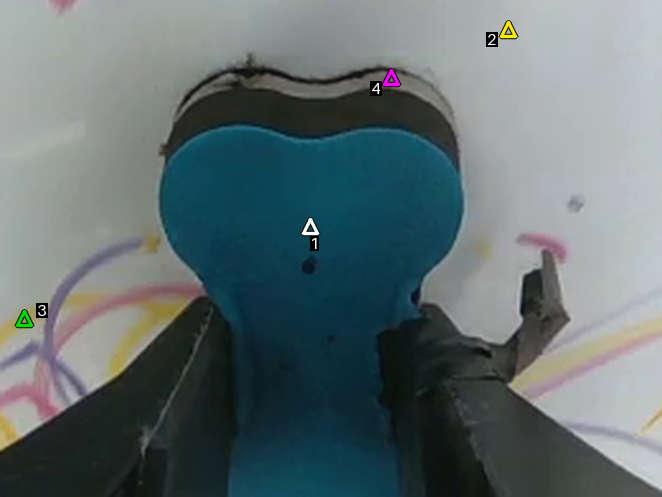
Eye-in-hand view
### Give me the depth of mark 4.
Somewhere near 13.0 cm.

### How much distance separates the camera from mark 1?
That's 12.6 cm.

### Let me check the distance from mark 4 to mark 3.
Estimated: 6.9 cm.

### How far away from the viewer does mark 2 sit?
Roughly 12.6 cm.

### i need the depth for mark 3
Somewhere near 15.5 cm.

